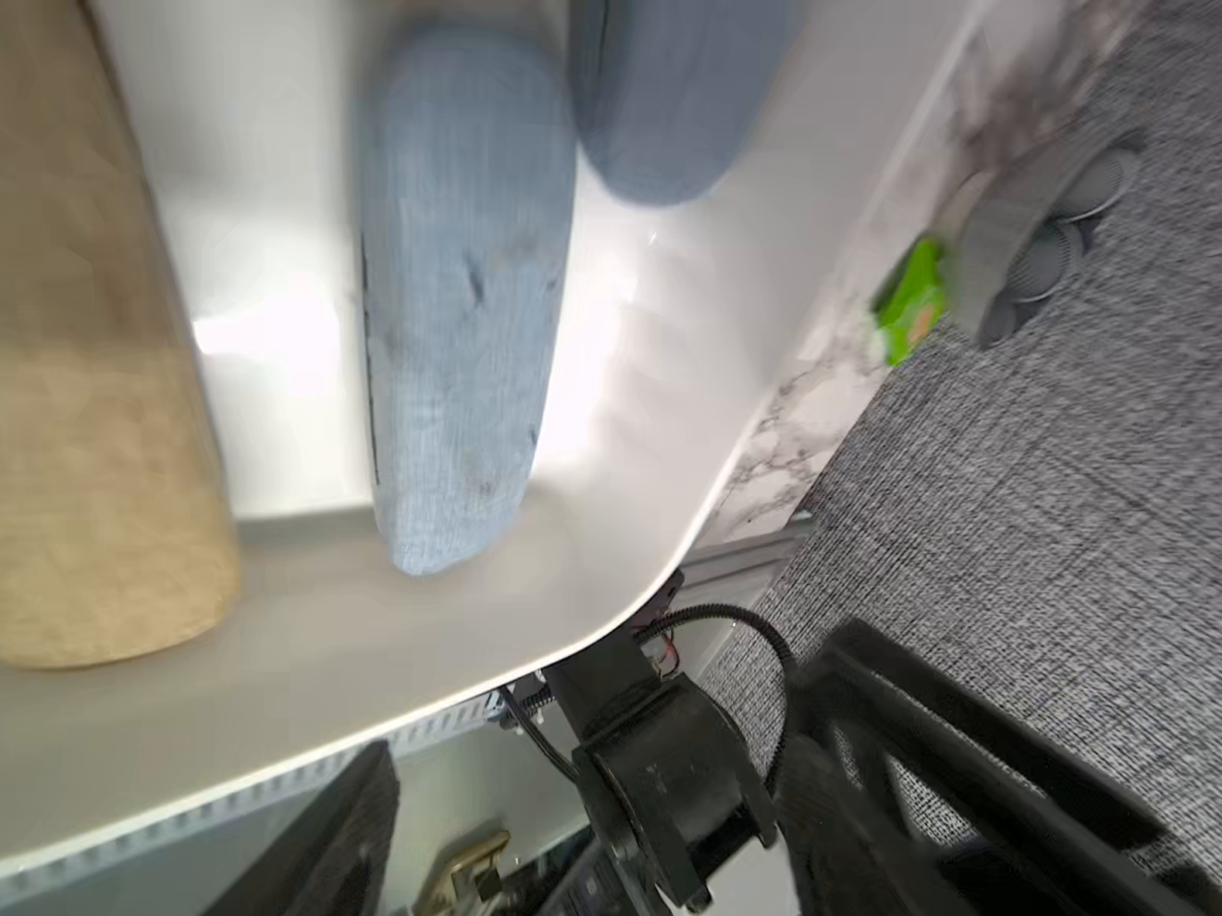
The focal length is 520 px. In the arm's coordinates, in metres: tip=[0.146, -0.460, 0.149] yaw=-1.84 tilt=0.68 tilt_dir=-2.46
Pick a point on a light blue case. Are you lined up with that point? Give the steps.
Light blue case: at (462, 321)
Where the gripper would land, going straight down: (382, 425)
Error right in the picture ≈ 0.029 m
Error up in the picture ≈ 0.024 m
Picture right, in the arm's axes = (cos(yaw), sin(yaw)) = (cos(-1.84), sin(-1.84)) = (-0.266, -0.964)
Picture up, in the arm's axes = (-sin(yaw), cos(yaw)) = (0.964, -0.266)
Move = error right × picture right + error up × picture up = 0.029 × (-0.266, -0.964) + 0.024 × (0.964, -0.266) = (0.015, -0.034) m
Goal = tip + move = (0.146, -0.460) + (0.015, -0.034) = (0.161, -0.494) m
Distance to move = √(0.015² + (-0.034)²) = 0.037 m
Lined up (within 0.02 m)? 0.037 ≥ 0.02, so no
